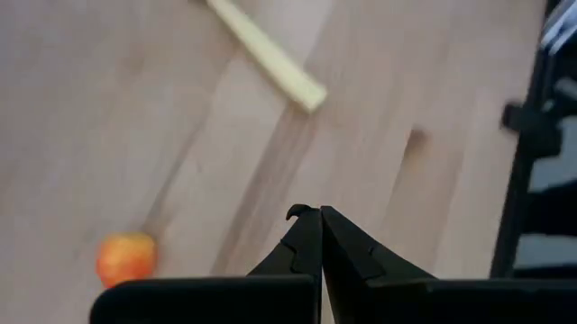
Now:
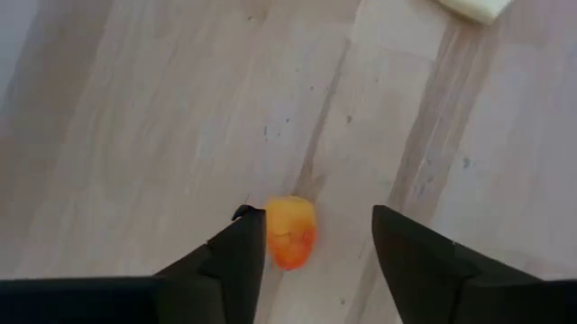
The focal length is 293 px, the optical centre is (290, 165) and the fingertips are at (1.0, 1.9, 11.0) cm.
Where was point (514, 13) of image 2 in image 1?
[329, 110]
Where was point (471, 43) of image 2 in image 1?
[298, 126]
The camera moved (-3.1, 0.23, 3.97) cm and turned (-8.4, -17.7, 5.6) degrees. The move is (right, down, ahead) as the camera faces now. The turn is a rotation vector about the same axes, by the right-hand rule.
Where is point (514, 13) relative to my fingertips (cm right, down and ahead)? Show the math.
Same point in image 1: (329, 110)
Lens distortion: small
With the camera's turn undone = (329, 110) rotated by (8.4, 17.7, -5.6) degrees = (423, 47)
Shift in x = 423 - 514 = -91 px
Pixels from centre = 423 - 290 = 133 px
Depth = (focal length * move right - pixels from centre * move ahead) / shift = (293 * (-3.1) - 133 * 3.97) / (-91) = (-908.3 - 528.01) / (-91) = -1436.31 / (-91) = 15.8 cm
Right of the camera ≈ 12.2 cm
Down from the camera ≈ -8.3 cm
From the fingertips = (right, down, depth) - fingertips = (12.2, -8.3, 15.8) - (1.0, 1.9, 11.0) = (11.2, -10.2, 4.8) cm
Between the fingers? no
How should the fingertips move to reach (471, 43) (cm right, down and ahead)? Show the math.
Same point in image 1: (298, 126)
Lens distortion: small
With the camera's turn undone = (298, 126) rotated by (8.4, 17.7, -5.6) degrees = (388, 72)
Shift in x = 388 - 471 = -83 px
Pixels from centre = 388 - 290 = 98 px
Depth = (focal length * move right - pixels from centre * move ahead) / shift = (293 * (-3.1) - 98 * 3.97) / (-83) = (-908.3 - 389.06) / (-83) = -1297.36 / (-83) = 15.6 cm
Right of the camera = (x - centre x) * depth / focal length = (471 - 290) * 15.6 / 293 = 9.6 cm
Down from the camera = (y - centre y) * depth / focal length = (43 - 165) * 15.6 / 293 = -6.5 cm
From the fingertips = (right, down, depth) - fingertips = (9.6, -6.5, 15.6) - (1.0, 1.9, 11.0) = (8.6, -8.4, 4.6) cm
Between the fingers? no
